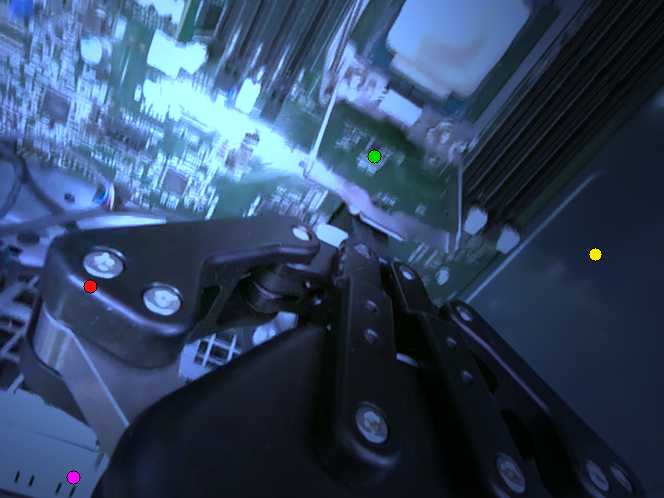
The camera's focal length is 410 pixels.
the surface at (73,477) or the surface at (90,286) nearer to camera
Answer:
the surface at (90,286)
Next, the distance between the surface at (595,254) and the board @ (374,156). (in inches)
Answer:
4.8 in
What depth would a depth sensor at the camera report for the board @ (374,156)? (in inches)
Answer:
7.5 in
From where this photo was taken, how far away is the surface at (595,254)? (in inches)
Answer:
8.1 in
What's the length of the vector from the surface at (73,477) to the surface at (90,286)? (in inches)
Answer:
7.3 in
